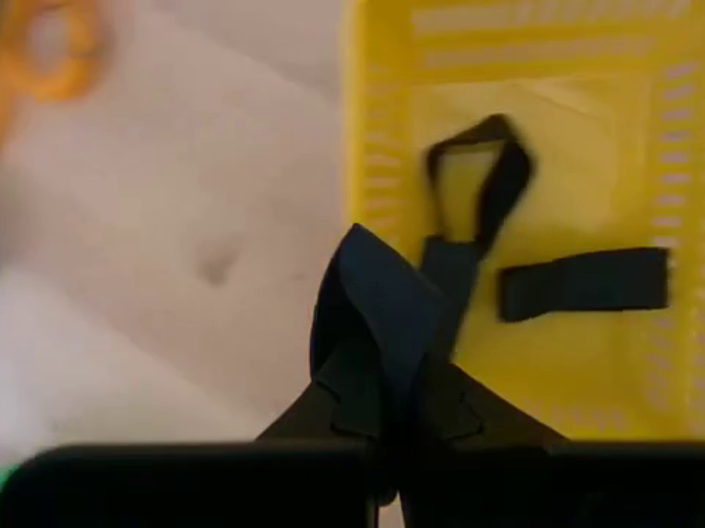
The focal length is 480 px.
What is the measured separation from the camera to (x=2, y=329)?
237 millimetres

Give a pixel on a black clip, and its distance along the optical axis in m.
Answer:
(467, 220), 0.189 m

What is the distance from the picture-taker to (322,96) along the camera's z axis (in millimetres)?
197

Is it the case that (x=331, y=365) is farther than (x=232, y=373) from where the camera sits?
No

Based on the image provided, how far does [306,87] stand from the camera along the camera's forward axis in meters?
0.197

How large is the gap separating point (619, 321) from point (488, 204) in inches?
2.67

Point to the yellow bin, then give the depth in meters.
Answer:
[693,220], 0.157 meters

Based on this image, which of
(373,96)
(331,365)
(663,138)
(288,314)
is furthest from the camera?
(288,314)

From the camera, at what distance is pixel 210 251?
213 millimetres

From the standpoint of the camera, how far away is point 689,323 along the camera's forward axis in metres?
0.159

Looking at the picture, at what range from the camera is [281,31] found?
0.196 metres

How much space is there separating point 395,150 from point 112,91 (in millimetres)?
134

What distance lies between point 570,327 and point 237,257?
0.463 feet

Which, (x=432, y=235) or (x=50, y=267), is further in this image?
(x=50, y=267)

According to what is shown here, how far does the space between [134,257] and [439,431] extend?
0.638 ft

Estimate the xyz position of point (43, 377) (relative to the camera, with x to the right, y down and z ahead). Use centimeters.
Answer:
(-15.7, 5.8, 23.7)

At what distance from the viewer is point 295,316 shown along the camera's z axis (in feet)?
0.693

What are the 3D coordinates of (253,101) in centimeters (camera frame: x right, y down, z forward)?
(-4.2, -6.9, 20.2)

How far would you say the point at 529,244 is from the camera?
0.187 meters
